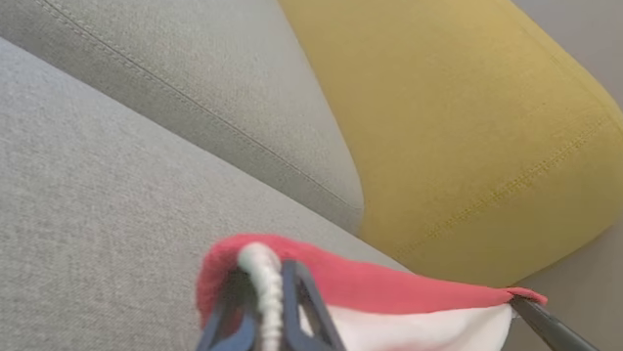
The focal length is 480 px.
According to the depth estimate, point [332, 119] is 76.4 cm from the camera.
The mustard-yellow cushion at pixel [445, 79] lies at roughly 77.3 cm from the camera.
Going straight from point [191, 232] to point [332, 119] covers 56.6 cm.
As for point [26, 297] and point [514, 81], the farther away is point [514, 81].
